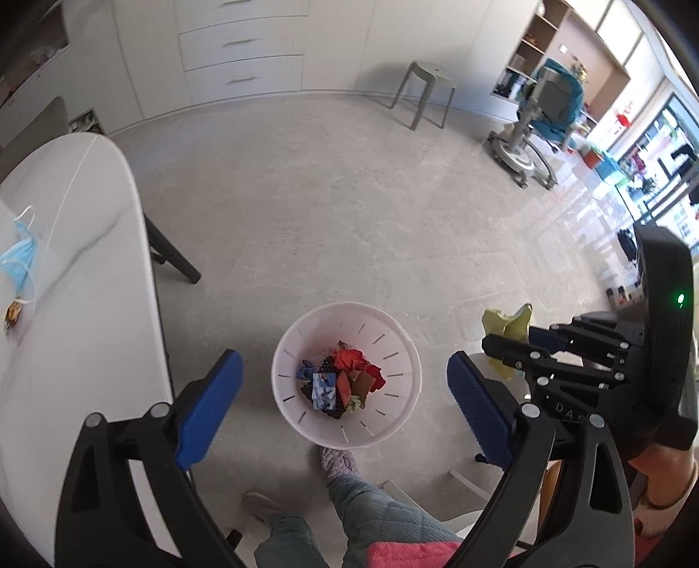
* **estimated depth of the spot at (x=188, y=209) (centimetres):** 109
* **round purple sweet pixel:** Not in view
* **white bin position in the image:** (x=393, y=420)
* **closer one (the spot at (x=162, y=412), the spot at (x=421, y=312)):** spot at (x=162, y=412)
